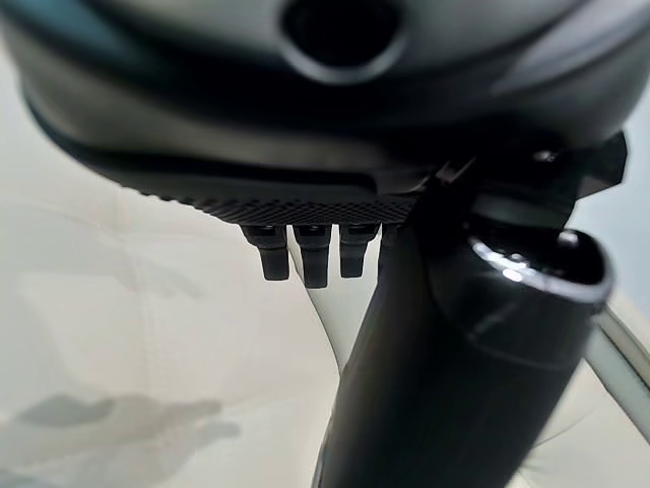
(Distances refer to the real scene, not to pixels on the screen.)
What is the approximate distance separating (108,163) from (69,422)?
0.225m

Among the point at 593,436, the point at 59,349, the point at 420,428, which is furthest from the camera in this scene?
the point at 593,436

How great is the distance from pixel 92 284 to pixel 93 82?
0.270m

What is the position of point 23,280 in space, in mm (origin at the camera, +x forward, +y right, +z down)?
(215, -223, 17)

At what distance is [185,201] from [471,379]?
7.3 centimetres

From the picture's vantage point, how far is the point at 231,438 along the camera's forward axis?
10.87 inches

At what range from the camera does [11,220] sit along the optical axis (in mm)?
228

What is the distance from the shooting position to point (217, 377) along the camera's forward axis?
0.982ft

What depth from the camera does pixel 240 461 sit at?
27.2cm

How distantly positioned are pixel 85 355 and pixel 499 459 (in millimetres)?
269

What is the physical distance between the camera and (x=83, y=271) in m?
0.252

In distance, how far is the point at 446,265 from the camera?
60 mm

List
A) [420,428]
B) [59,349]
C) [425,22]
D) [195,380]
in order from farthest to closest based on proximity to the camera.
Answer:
1. [195,380]
2. [59,349]
3. [420,428]
4. [425,22]

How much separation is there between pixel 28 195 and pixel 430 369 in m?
0.334

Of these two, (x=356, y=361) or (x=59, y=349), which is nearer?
(x=356, y=361)

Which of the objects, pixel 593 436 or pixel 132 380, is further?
pixel 593 436

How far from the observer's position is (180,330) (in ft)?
0.964

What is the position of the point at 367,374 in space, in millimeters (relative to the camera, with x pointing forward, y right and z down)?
(79, 7, 30)

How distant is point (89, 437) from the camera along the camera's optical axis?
19.9 centimetres

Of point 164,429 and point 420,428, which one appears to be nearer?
point 420,428

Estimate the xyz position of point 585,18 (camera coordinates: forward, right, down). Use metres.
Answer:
(0.041, 0.033, -0.032)

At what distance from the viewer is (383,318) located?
0.073 m

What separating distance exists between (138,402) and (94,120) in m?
0.252
